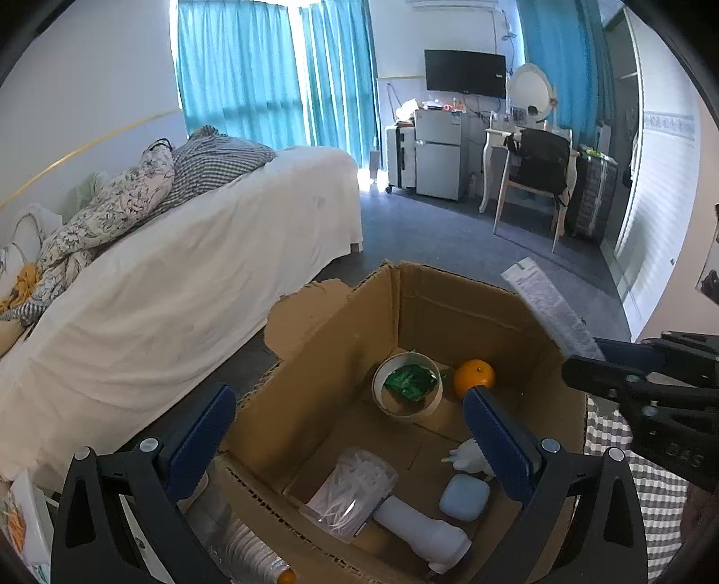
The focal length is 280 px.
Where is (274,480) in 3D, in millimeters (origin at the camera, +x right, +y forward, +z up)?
(-75, 236, -176)

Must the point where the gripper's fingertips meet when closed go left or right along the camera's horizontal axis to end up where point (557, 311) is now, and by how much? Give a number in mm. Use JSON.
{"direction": "right", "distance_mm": 125}

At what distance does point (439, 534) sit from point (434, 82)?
110.72 inches

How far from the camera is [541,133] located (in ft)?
3.410

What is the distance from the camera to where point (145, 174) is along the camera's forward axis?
74.3 cm

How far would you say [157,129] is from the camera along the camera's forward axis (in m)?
1.407

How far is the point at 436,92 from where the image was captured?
1.861m

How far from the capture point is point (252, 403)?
18.9 cm

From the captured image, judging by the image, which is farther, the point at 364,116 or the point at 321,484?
the point at 364,116

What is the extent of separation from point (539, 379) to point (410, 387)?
16.3cm

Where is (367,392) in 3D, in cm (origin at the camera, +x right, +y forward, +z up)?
(2.6, 34.8, -11.0)

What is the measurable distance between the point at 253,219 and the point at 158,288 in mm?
398

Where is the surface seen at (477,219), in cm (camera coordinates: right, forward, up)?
(98.0, 186.1, 67.0)

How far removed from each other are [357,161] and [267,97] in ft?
4.177

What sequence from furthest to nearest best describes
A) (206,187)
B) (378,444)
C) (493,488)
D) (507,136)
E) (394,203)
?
(394,203)
(507,136)
(206,187)
(378,444)
(493,488)

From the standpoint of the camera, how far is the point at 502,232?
5.531 ft

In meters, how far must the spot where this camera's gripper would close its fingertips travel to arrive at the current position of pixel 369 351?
0.209

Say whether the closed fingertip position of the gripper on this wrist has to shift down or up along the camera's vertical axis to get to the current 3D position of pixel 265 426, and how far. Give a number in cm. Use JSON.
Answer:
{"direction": "down", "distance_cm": 6.3}

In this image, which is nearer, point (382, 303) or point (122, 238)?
point (382, 303)

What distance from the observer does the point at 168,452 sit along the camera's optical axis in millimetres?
60

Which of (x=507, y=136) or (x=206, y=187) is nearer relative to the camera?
(x=206, y=187)

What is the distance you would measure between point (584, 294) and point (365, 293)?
153.3 centimetres

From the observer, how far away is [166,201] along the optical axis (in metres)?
0.864

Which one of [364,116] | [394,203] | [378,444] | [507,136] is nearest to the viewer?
[378,444]

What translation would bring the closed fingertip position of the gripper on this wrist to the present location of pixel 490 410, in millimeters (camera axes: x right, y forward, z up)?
(52, -44, -3)

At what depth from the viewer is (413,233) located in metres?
1.742

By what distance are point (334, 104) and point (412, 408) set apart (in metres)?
3.319
